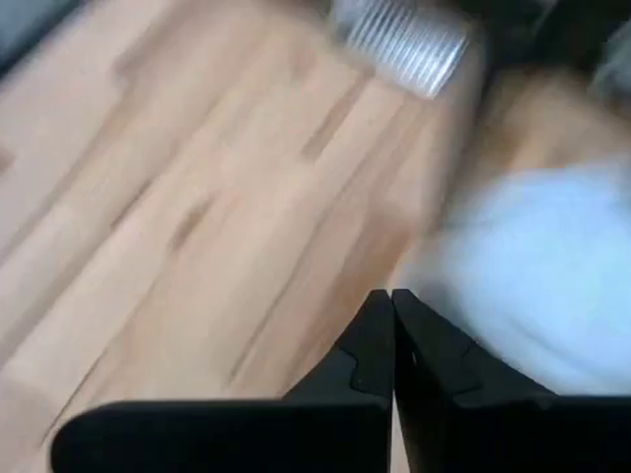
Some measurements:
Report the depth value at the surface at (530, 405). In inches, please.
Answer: 1.5 inches
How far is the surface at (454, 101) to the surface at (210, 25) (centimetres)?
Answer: 20.3 centimetres
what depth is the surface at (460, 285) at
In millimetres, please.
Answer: 289 millimetres
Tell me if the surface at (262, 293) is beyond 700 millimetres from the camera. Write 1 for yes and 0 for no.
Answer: 0
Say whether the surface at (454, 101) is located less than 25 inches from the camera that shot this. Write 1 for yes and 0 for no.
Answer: 1
